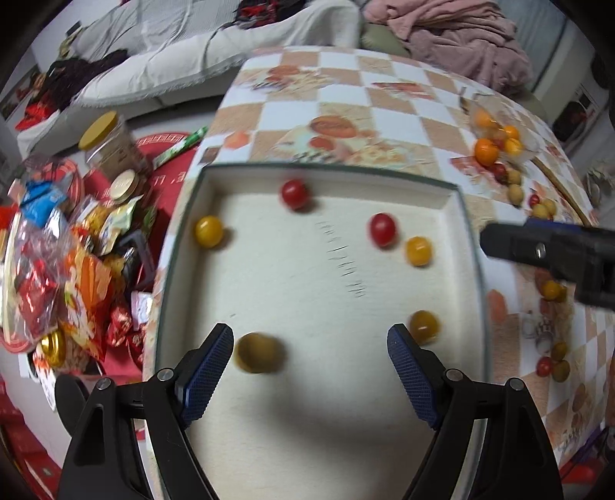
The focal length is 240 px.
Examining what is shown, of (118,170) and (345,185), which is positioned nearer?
(345,185)

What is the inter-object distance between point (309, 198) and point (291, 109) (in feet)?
0.46

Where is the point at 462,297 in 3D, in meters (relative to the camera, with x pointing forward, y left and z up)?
(0.153, -0.117, -0.026)

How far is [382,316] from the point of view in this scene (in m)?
0.15

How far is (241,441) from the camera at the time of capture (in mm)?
121

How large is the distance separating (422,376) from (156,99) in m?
1.45

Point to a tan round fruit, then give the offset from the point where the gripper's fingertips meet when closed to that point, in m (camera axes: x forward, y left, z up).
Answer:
(259, 352), offset (-0.006, 0.028, -0.016)

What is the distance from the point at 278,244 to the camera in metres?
0.17

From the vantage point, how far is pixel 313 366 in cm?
14.1

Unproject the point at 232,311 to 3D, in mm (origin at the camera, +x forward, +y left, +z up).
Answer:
(153, 52, -33)

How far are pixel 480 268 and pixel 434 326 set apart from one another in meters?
0.06

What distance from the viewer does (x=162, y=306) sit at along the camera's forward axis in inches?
4.89

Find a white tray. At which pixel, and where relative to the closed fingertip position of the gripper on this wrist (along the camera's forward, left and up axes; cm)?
(459, 199), offset (2.9, -12.1, 8.6)

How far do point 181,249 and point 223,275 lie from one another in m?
0.04

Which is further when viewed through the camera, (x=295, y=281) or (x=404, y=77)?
(x=404, y=77)

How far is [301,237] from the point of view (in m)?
0.17

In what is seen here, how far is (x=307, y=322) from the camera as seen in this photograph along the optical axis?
15.2 cm

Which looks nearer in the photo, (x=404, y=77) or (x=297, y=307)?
(x=297, y=307)

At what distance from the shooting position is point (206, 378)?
75 millimetres
